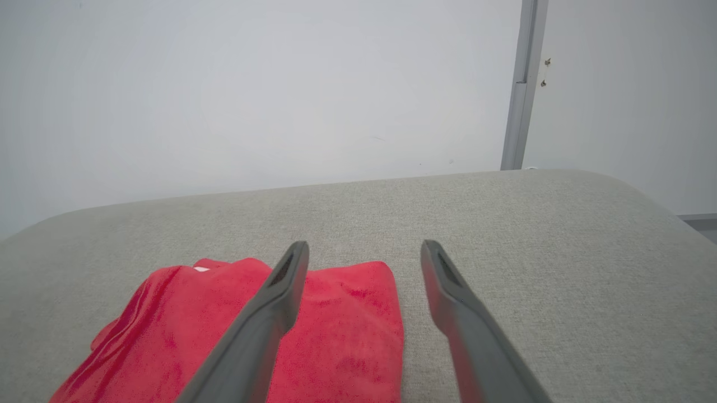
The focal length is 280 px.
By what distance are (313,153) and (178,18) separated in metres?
0.34

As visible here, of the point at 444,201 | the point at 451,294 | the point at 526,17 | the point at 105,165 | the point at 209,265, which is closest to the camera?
the point at 451,294

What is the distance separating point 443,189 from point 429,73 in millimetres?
256

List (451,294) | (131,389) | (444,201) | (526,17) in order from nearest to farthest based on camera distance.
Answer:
(451,294), (131,389), (444,201), (526,17)

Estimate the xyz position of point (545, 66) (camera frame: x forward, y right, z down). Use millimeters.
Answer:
(515, 358, -254)

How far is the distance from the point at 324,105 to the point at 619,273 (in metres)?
0.50

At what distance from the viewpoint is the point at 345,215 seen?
0.34m

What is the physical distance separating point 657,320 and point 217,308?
12.22 inches

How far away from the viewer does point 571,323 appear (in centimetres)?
19.2

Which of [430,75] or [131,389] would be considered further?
[430,75]

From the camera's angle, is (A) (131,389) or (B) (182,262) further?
(B) (182,262)

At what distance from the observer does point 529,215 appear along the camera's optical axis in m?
0.30

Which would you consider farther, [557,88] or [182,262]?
[557,88]

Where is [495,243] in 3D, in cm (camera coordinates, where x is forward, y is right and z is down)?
(26.8, 13.4, 4.3)

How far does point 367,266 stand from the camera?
0.22 meters

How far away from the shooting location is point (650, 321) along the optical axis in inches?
7.35

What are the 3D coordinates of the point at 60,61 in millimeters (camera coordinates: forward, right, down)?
(528, -601, -280)

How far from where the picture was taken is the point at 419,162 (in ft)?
1.96

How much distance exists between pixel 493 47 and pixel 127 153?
2.641 feet

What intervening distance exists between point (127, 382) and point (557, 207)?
1.363 feet

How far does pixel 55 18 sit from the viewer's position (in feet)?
1.58

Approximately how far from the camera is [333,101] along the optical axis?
1.783 ft

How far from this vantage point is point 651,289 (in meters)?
0.21
